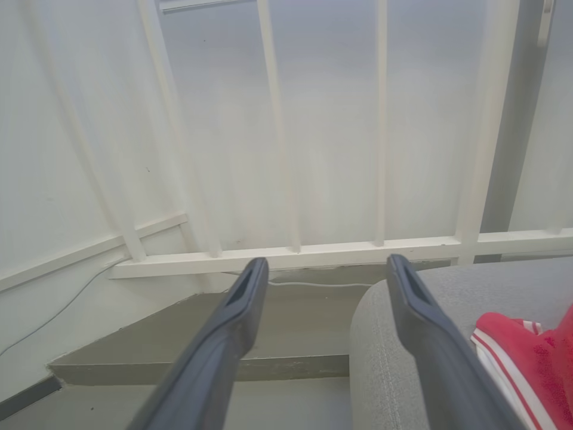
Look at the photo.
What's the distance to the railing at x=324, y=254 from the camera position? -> Approximately 70.4 cm.
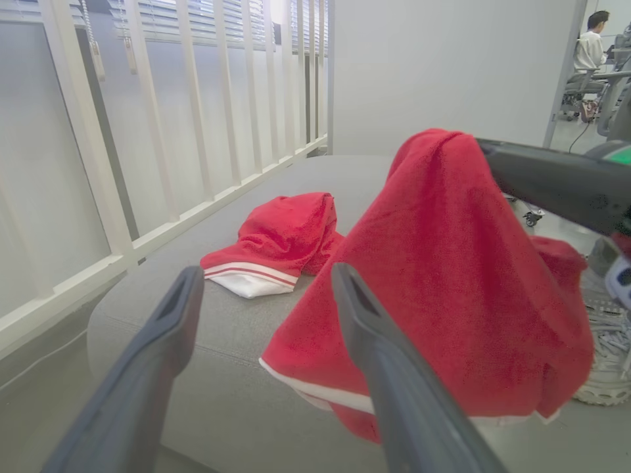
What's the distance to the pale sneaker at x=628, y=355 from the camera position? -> Approximately 66.8 cm.
